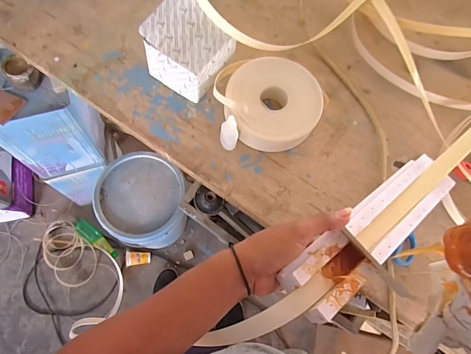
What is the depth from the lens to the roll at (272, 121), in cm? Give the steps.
Edge pixels: (214, 97), (324, 97)
True span across the view: about 20.6 cm
Apparent span = 324 - 214 = 110 px
Focal length: about 320 px
Distance from the camera = focal length * true span / apparent span = 320 * 20.6 / 110 = 59.9 cm
